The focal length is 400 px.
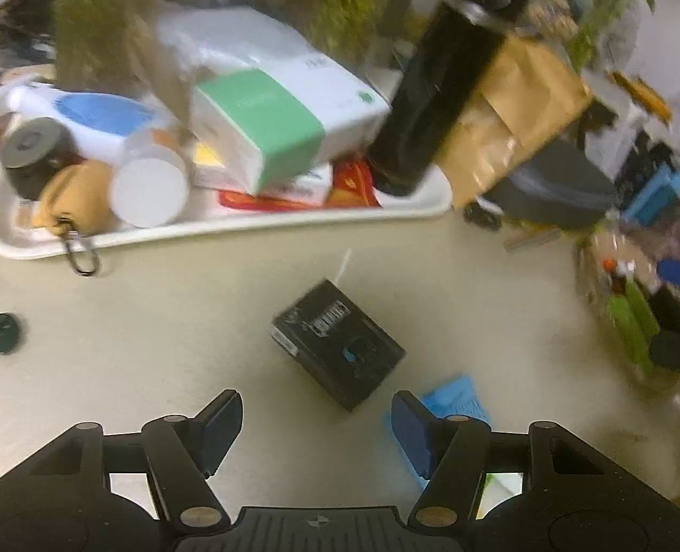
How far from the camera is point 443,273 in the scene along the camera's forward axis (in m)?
0.345

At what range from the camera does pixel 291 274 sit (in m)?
0.291

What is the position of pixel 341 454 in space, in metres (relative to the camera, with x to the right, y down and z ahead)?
(0.002, 0.108, 0.224)

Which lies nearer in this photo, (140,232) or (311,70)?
(140,232)

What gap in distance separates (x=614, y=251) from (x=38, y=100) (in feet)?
2.306

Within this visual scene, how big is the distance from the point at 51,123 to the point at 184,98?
0.116 meters

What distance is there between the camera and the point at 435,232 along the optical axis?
376 millimetres

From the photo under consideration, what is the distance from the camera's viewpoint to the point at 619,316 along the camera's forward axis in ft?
1.187

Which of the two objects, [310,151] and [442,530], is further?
[310,151]

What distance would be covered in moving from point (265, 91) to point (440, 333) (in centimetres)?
22.8

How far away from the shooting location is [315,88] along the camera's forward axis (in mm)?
285

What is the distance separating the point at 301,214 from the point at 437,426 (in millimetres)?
230

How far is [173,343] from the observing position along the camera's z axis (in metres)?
0.229

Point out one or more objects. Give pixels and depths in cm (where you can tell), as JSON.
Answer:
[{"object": "bench", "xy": [159, 325], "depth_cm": 23.4}, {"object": "blue packet", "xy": [455, 406]}]

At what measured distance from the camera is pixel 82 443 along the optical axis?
0.245ft

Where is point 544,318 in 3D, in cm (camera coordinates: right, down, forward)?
(20.6, 3.9, 35.9)

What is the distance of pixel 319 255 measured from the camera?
31.0 centimetres

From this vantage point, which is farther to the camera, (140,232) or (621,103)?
(621,103)
